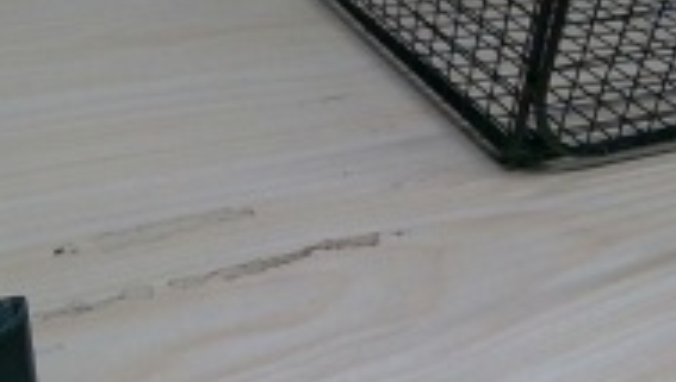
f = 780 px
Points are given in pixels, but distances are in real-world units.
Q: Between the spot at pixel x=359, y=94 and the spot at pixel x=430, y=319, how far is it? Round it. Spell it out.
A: Twelve centimetres
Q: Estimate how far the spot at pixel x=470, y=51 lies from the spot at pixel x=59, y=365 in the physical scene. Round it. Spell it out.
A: Twenty-two centimetres
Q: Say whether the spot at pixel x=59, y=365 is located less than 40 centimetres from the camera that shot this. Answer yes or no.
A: Yes
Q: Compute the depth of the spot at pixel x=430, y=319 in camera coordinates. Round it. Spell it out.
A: Twenty centimetres
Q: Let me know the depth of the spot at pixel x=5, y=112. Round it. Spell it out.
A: Twenty-seven centimetres
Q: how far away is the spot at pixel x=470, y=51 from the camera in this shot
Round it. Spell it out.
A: Thirty-three centimetres
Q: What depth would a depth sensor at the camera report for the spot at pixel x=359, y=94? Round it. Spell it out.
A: Thirty centimetres
